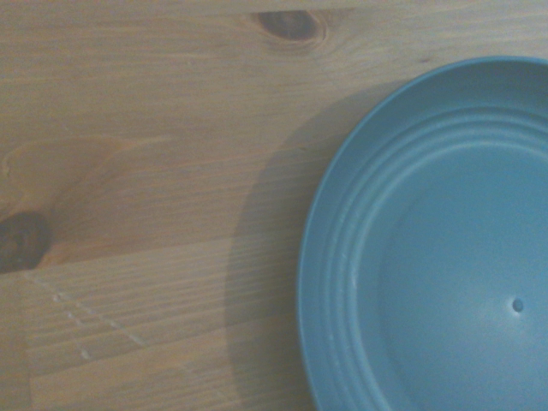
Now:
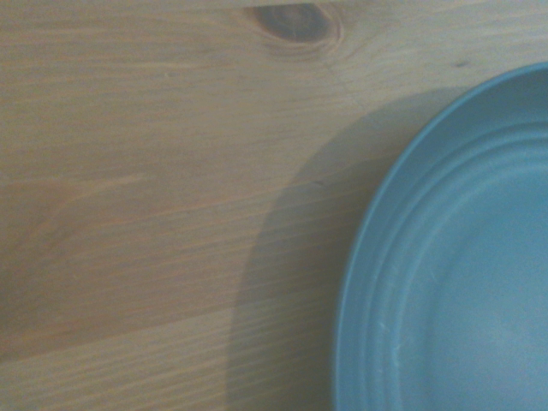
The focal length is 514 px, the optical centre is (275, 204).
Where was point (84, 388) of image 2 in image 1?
[121, 285]
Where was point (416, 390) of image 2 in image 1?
[368, 306]
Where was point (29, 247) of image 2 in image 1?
[86, 183]
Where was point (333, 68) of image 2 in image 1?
[319, 61]
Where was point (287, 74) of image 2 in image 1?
[282, 64]
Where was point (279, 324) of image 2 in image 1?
[266, 252]
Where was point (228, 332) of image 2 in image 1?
[227, 255]
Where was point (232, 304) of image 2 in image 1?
[231, 235]
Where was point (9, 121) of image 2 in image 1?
[75, 93]
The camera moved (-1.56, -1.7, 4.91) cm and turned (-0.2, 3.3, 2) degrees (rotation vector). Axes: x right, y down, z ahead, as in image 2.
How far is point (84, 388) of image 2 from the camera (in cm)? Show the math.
Same point in image 1: (121, 285)
Lens distortion: small
Without the rotation = (121, 285) rotated by (0.2, -3.3, -2) degrees = (91, 291)
Shift in y = 291 - 388 = -97 px
Pixels from centre = 291 - 204 = 87 px
Depth = (focal length * move down - pixels from centre * move ahead) / shift = (514 * (-1.7) - 87 * 4.91) / (-97) = (-873.8 - 427.17) / (-97) = -1300.97 / (-97) = 13.4 cm
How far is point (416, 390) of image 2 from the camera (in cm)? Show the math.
Same point in image 1: (368, 306)
Lens distortion: small
Without the rotation = (368, 306) rotated by (0.2, -3.3, -2) degrees = (341, 300)
Shift in y = 300 - 390 = -90 px
Pixels from centre = 300 - 204 = 96 px
Depth = (focal length * move down - pixels from centre * move ahead) / shift = (514 * (-1.7) - 96 * 4.91) / (-90) = (-873.8 - 471.36) / (-90) = -1345.16 / (-90) = 14.9 cm
